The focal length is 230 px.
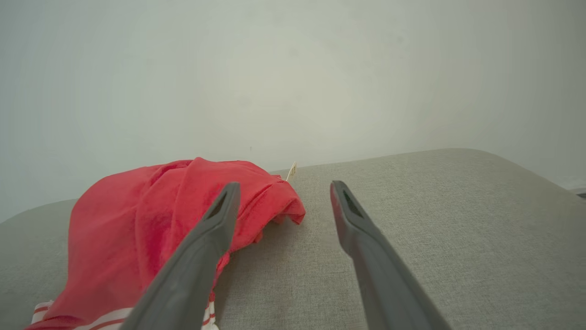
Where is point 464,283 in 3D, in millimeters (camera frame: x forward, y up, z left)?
(188, -88, -146)

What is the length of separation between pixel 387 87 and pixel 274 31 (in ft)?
0.95

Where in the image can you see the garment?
(150, 219)

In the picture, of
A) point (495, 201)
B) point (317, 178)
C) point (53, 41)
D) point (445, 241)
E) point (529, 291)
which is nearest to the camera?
point (529, 291)

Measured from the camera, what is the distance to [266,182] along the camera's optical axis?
8.83 inches

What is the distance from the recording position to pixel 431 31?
1.570 ft

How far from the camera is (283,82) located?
0.53 metres

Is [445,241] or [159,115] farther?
[159,115]

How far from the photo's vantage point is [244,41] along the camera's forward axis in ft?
1.60

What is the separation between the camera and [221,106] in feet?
1.80

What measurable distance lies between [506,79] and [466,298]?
608mm

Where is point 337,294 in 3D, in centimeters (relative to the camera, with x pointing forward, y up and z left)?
(19.4, -9.9, -3.8)

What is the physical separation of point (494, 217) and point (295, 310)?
24.7cm

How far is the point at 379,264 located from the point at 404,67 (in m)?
0.57

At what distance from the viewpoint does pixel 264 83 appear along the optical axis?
0.53m

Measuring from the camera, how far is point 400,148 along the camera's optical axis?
598 mm

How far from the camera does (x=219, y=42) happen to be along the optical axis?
19.23 inches

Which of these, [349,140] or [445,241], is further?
[349,140]
